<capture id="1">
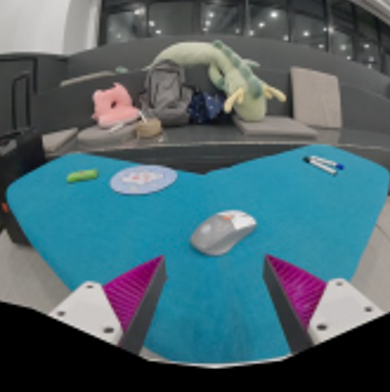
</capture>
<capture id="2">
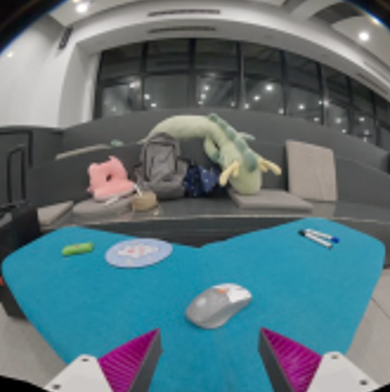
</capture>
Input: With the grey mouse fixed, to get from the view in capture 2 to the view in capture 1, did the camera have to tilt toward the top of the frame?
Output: no
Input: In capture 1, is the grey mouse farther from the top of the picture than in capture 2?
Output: no
